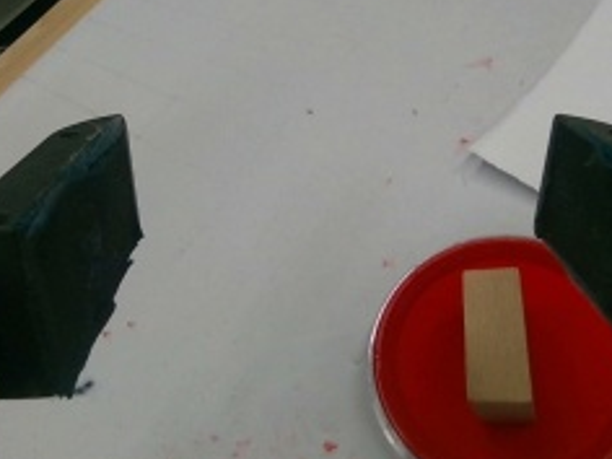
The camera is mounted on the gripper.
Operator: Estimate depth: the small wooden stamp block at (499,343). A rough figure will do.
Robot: around 14 cm
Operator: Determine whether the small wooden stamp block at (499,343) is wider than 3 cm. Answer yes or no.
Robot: no
